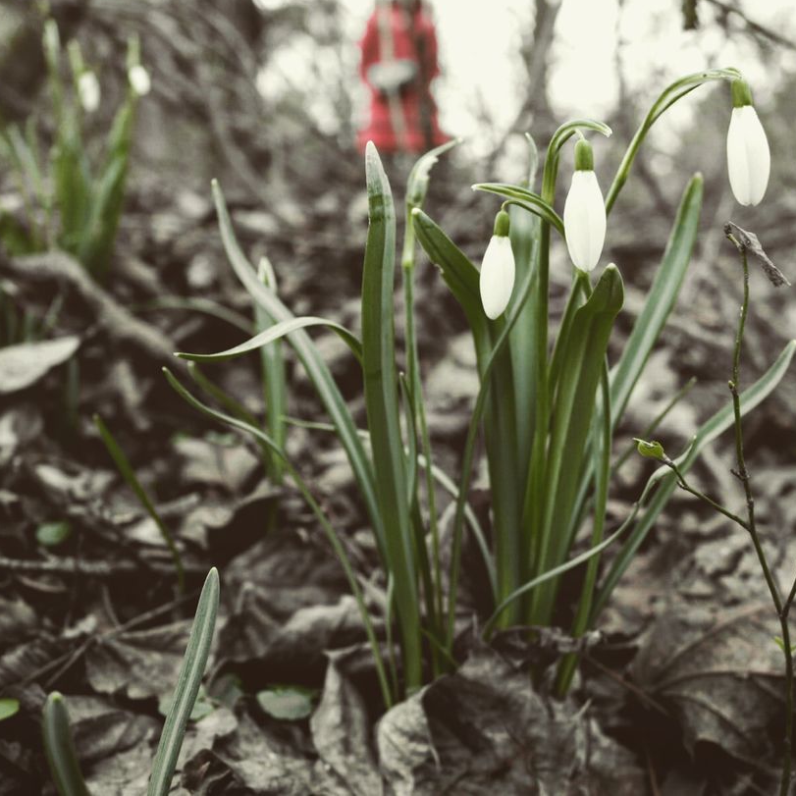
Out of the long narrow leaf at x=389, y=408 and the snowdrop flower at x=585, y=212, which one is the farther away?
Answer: long narrow leaf
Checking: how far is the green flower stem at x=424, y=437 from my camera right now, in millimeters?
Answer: 222
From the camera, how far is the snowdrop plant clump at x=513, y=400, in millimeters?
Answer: 219
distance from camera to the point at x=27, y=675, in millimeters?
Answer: 220
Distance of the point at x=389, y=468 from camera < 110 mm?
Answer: no
